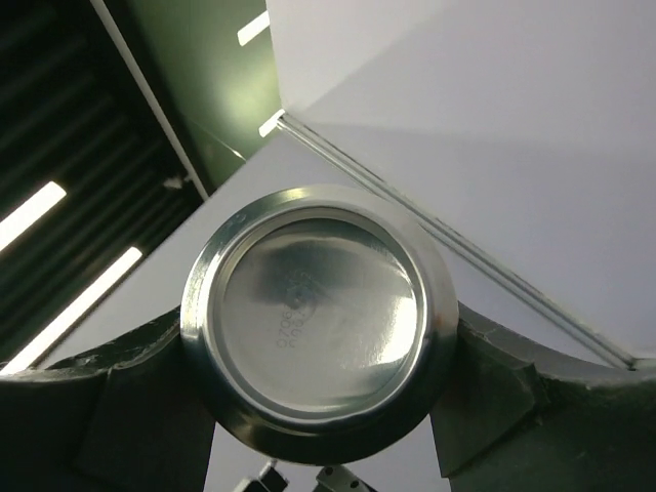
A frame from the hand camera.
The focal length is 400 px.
[request] Estimate depth: point 486,353.
A) 0.123 m B) 0.087 m
[reply] B
[request] How far is point 254,133 from where the picture was taken?
A) 3.739 m B) 2.347 m C) 1.473 m D) 5.957 m
[reply] B
[request] what is distance of point 458,97 to the camera
A) 0.576 m B) 1.854 m C) 0.850 m D) 1.255 m
[reply] A
[request] Point 517,475 or point 9,158, farther from camera?
A) point 9,158 B) point 517,475
[reply] A
